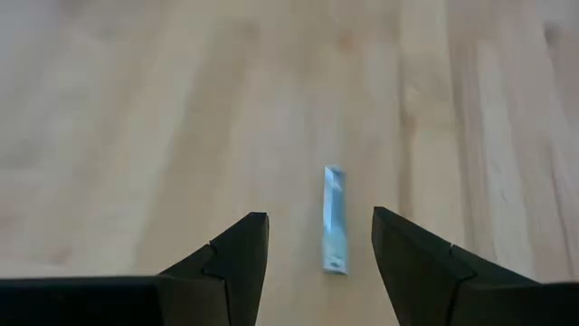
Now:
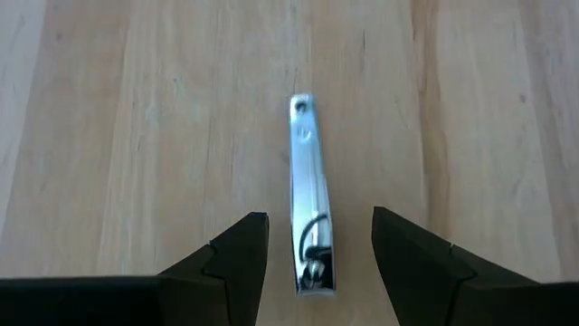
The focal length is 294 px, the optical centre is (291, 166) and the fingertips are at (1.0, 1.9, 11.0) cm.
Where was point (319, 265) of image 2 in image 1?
[340, 261]
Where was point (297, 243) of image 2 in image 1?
[325, 251]
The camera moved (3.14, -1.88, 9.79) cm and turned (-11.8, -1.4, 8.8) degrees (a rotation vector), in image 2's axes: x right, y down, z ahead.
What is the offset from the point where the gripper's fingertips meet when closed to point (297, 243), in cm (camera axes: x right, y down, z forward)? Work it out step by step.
Same point in image 1: (325, 251)
Lens distortion: small
Corrected for the turn = (325, 251) rotated by (11.8, 1.4, -8.8) degrees = (339, 182)
Disparity in y = 182 - 243 = -61 px
Pixels from centre = 182 - 166 = 16 px
Depth = (focal length · move down - pixels from centre · move ahead) / disparity = (294 · (-1.88) - 16 · 9.79) / (-61) = (-552.72 - 156.64) / (-61) = -709.36 / (-61) = 11.6 cm
Right of the camera = (x - centre x) · depth / focal length = (297 - 291) · 11.6 / 294 = 0.2 cm
Down from the camera = (y - centre y) · depth / focal length = (243 - 166) · 11.6 / 294 = 3.0 cm
Offset = (right, down, depth) - fingertips = (0.2, 3.0, 11.6) - (1.0, 1.9, 11.0) = (-0.8, 1.1, 0.6) cm
Between the fingers? maybe
